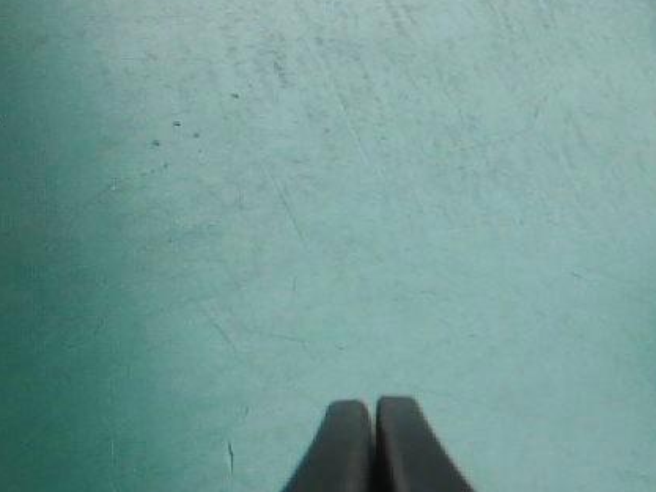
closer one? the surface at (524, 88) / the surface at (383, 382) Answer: the surface at (383, 382)
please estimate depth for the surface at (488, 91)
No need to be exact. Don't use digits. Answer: thirty-five centimetres
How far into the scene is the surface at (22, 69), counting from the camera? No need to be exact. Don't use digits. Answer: thirty-three centimetres
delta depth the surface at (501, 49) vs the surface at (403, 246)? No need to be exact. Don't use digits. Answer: six centimetres
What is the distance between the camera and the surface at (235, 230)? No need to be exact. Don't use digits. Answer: thirty centimetres
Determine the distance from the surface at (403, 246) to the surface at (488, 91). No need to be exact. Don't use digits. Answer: nine centimetres
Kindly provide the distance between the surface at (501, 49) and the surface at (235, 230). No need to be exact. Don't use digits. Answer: sixteen centimetres
